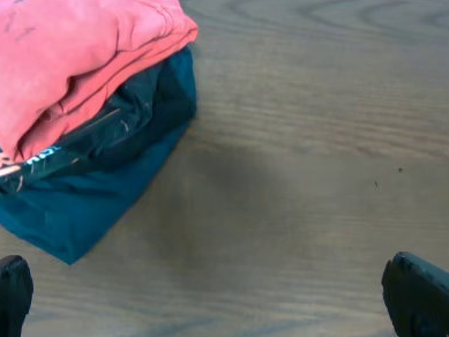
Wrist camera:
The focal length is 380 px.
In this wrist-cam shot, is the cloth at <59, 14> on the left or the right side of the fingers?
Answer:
left
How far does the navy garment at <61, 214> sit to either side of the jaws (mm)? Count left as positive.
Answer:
131
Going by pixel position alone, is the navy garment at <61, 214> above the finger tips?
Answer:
yes
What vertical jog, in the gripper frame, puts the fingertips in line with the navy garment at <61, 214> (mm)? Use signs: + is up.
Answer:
-132
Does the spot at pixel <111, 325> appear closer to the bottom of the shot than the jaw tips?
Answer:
yes
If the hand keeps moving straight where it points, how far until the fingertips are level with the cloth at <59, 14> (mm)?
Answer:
266
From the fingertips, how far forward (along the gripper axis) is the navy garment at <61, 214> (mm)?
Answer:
199
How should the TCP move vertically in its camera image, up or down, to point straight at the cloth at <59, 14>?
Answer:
up
